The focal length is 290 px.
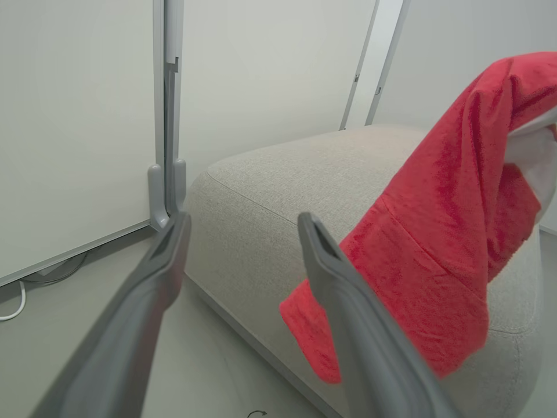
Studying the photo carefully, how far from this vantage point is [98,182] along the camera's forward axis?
23.74 inches

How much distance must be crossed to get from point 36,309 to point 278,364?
52.4 cm

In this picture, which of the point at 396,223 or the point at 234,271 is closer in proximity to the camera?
the point at 396,223

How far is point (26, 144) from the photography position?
1.511ft

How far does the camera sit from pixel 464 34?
1.098m

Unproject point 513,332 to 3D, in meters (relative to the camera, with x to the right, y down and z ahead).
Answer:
(0.240, 0.126, 0.300)

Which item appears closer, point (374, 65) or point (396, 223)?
point (396, 223)

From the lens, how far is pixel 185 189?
82.2 cm

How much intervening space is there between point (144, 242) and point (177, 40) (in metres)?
0.544

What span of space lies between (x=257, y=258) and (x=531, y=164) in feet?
1.057

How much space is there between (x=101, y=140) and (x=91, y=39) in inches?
7.70

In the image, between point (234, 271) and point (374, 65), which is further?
point (374, 65)

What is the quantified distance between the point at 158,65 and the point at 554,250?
158.1cm

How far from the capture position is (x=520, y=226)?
19.5 centimetres

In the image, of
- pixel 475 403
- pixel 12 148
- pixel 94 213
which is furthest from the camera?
pixel 94 213

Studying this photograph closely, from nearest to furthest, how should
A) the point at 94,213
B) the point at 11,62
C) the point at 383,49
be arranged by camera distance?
the point at 11,62, the point at 94,213, the point at 383,49

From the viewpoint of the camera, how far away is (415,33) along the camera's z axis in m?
1.191

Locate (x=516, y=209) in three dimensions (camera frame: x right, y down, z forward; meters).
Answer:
(0.157, 0.000, 0.195)

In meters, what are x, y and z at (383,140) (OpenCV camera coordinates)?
(0.275, -0.182, 0.762)

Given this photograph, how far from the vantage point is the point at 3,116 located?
0.418m

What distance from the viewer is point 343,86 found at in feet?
4.463

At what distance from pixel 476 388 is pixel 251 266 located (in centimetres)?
29.1

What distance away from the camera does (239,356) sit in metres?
0.567
